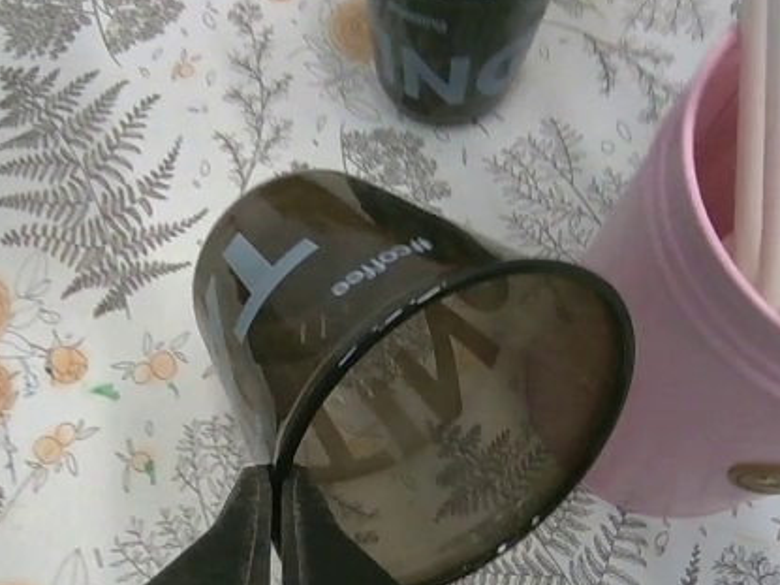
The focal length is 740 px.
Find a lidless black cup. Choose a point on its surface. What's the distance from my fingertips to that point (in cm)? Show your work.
Where the fingertips would meet: at (279, 483), depth ≈ 14.9 cm
Lidless black cup: at (438, 371), depth ≈ 19.0 cm
Forward = object depth - fingertip depth = 19.0 - 14.9 = 4.1 cm
Right of the fingertips ≈ 4.1 cm
Down from the fingertips ≈ -2.3 cm
Total distance = √(forward² + right² + down²) = √(4.1² + 4.1² + (-2.3)²) = 6.2 cm
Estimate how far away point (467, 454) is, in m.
0.189
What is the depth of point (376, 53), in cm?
32.2
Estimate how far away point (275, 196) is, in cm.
18.7
